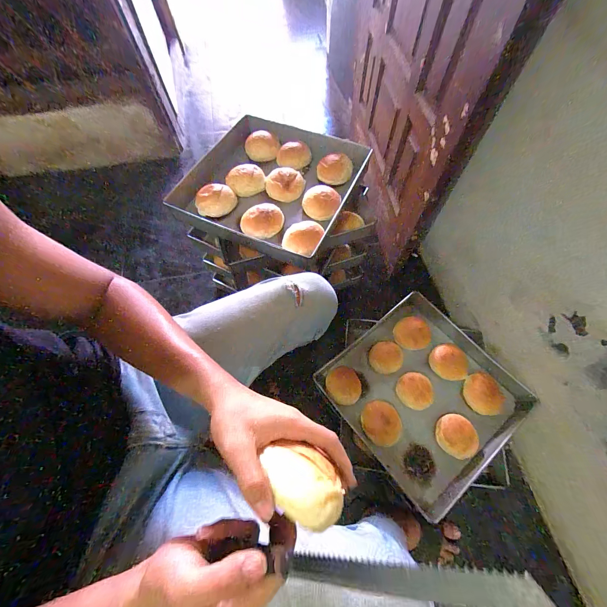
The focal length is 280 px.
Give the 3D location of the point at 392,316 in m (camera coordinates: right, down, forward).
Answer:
(0.284, 0.040, 0.895)

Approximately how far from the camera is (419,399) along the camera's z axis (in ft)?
2.377

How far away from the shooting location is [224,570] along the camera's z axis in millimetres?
207

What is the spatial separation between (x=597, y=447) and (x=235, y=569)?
742 mm

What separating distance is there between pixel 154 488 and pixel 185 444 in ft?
0.227

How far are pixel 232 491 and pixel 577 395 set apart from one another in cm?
72.0

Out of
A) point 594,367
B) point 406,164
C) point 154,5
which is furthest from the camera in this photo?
point 154,5

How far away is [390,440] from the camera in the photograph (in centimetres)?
69.5

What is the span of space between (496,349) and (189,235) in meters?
0.926

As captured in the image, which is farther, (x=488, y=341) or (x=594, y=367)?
(x=488, y=341)

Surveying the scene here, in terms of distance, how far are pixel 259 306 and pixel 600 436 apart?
72.3 centimetres

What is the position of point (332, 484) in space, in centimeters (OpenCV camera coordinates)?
(2.6, 16.3, 25.2)

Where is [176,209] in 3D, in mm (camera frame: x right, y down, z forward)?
(-313, -232, 689)

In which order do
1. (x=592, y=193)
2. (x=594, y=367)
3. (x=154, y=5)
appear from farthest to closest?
(x=154, y=5) → (x=592, y=193) → (x=594, y=367)

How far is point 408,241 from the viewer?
3.127 feet

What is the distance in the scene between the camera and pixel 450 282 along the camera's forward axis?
90.7 cm

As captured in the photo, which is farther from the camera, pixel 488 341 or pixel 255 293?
pixel 488 341

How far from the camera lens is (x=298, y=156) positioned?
0.800 metres

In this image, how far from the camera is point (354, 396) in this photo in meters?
0.748

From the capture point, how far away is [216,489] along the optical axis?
1.315 ft

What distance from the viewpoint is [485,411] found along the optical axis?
0.742 m

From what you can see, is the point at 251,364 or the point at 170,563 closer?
the point at 170,563

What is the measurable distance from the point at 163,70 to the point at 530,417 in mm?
2413
